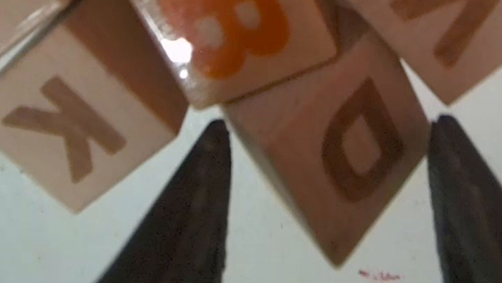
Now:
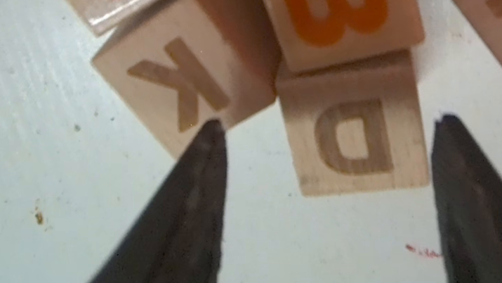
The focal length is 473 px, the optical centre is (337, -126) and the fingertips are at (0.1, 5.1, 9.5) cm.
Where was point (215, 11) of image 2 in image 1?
[97, 44]
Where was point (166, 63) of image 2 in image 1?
[46, 107]
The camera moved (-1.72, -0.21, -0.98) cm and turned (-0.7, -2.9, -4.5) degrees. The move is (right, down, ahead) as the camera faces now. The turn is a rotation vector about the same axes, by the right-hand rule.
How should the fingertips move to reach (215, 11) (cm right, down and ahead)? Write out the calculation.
In image 1: (97, 44)
Lens distortion: small
Corrected for the turn = (97, 44) rotated by (0.7, 2.9, 4.5) degrees = (115, 16)
Parallax in x = 115 - 215 = -100 px
Pixels from centre = 115 - 337 = -222 px
Depth = (focal length * move right - pixels from centre * move ahead) / parallax = (473 * (-1.72) - (-222) * (-0.98)) / (-100) = (-813.56 - 217.56) / (-100) = -1031.12 / (-100) = 10.3 cm
Right of the camera: about -2.7 cm
Down from the camera: about 2.8 cm
Offset = (right, down, depth) - fingertips = (-2.7, 2.8, 10.3) - (0.1, 5.1, 9.5) = (-2.8, -2.3, 0.8) cm
Between the fingers? no
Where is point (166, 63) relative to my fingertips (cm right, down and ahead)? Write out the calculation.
In image 1: (46, 107)
Lens distortion: small
Corrected for the turn = (46, 107) rotated by (0.7, 2.9, 4.5) degrees = (63, 71)
Parallax in x = 63 - 166 = -103 px
Pixels from centre = 63 - 337 = -274 px
Depth = (focal length * move right - pixels from centre * move ahead) / parallax = (473 * (-1.72) - (-274) * (-0.98)) / (-103) = (-813.56 - 268.52) / (-103) = -1082.08 / (-103) = 10.5 cm
Right of the camera: about -3.8 cm
Down from the camera: about 3.9 cm
Offset = (right, down, depth) - fingertips = (-3.8, 3.9, 10.5) - (0.1, 5.1, 9.5) = (-3.9, -1.2, 1.0) cm
Between the fingers? maybe
